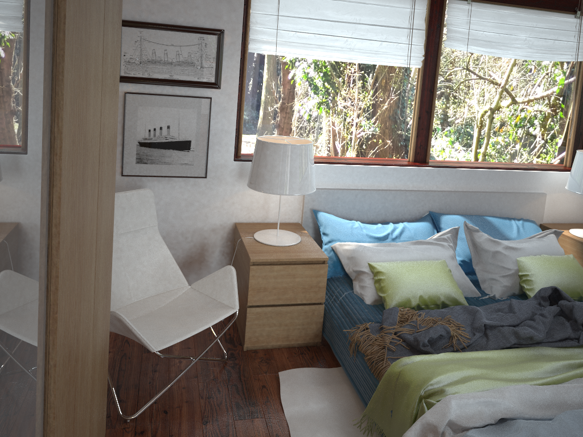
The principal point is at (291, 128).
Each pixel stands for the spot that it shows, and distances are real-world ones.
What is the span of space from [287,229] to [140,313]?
1.03 metres

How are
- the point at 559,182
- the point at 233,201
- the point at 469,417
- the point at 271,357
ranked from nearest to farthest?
the point at 469,417
the point at 271,357
the point at 233,201
the point at 559,182

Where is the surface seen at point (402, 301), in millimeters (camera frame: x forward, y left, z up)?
(2546, -568, -889)

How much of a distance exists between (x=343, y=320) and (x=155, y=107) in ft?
5.22

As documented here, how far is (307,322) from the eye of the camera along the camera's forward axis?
8.84 feet

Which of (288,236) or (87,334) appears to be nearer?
(87,334)

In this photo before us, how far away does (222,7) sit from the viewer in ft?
9.82

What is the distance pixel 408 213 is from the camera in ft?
11.3

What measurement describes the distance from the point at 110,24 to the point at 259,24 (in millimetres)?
1969

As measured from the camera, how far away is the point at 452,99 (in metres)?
3.60

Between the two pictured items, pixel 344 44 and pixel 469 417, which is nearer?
pixel 469 417

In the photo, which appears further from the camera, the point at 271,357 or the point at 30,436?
the point at 271,357

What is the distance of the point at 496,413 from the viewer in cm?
173

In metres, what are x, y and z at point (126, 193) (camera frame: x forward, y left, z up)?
(2.61, 0.87, -0.34)

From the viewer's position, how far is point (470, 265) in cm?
318

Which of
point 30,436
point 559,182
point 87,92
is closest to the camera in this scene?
point 30,436

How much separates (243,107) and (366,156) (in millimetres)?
939

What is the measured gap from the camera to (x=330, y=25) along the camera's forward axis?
329 centimetres

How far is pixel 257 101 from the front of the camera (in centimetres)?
326

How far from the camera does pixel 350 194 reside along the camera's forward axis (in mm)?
3312

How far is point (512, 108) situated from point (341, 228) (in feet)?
5.55

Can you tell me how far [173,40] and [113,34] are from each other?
1631mm

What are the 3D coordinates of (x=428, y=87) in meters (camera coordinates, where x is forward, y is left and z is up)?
(3.54, -0.98, 0.29)
